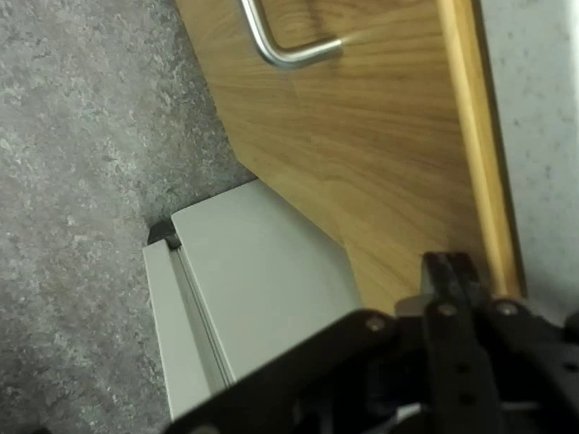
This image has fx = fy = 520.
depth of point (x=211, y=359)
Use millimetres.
~466 mm
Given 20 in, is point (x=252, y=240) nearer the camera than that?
No
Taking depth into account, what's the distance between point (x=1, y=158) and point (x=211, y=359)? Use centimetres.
~59.9 cm
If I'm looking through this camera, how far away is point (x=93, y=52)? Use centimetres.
~86.7 cm
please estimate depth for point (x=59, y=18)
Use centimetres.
~84.5 cm
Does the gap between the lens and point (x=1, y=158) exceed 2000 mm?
No
